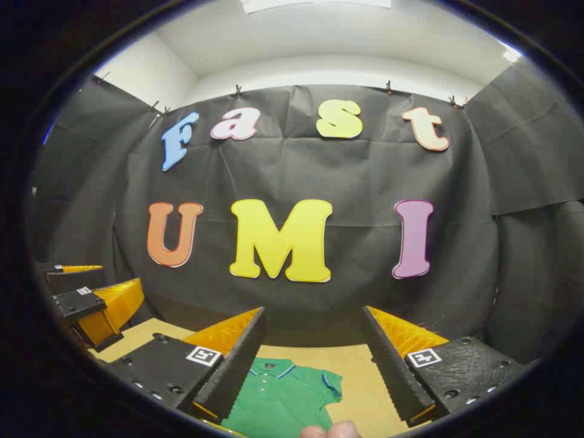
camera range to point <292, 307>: 60 centimeters.
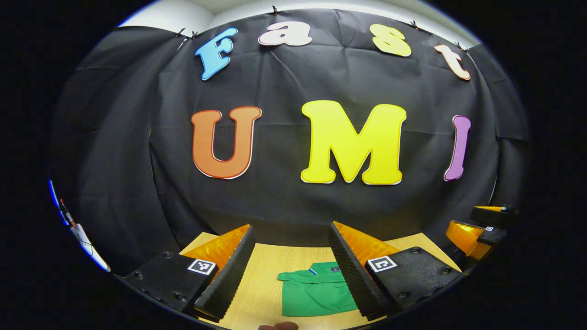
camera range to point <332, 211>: 39 centimeters.
